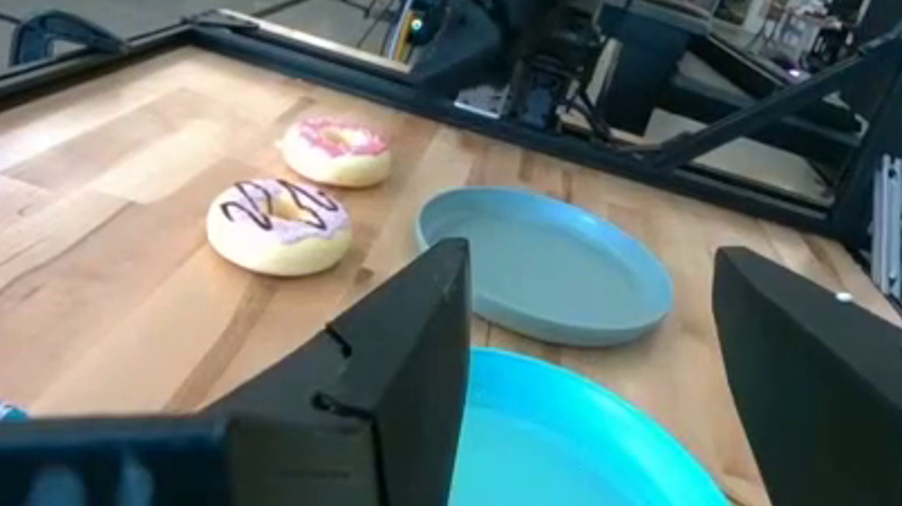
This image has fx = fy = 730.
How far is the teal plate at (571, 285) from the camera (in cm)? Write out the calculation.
Actual size: about 18.2 cm
Opposite edges: (417, 226), (669, 310)
Size in the image = sqrt((669 - 417)^2 + (310 - 226)^2) = 266 px
Depth = focal length * actual size / size in the image = 730 * 18.2 / 266 = 49.9 cm
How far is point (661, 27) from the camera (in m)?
1.03
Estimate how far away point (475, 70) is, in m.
0.60
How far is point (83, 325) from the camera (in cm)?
32.8
